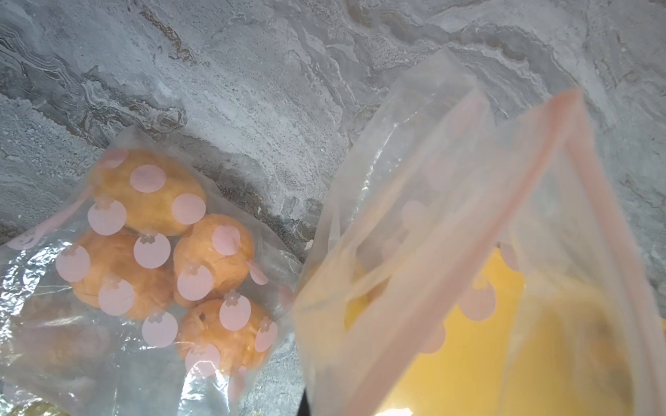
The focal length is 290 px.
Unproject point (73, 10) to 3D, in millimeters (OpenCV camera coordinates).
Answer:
(-253, -180, 280)

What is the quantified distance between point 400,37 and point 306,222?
20.9 centimetres

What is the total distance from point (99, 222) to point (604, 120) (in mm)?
503

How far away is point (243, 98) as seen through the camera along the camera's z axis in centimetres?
29.6

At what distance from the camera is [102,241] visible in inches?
7.95

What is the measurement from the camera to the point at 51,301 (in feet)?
0.68

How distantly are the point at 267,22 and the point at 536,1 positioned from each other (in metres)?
0.29

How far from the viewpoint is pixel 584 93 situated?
0.34m

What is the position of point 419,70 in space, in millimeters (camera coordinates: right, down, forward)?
(91, -135, 316)

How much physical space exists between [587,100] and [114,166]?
47.6 cm

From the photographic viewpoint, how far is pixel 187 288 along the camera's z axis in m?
0.21

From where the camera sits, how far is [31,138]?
27.1cm

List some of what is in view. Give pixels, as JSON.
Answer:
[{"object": "clear zipper bag", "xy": [476, 224]}]

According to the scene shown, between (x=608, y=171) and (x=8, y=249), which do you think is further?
(x=608, y=171)

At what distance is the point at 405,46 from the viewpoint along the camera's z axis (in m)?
0.32

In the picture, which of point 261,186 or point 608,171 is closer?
point 261,186

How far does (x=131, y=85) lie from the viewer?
0.28 m

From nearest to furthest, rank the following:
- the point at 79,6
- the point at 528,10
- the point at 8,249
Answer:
the point at 8,249 → the point at 79,6 → the point at 528,10
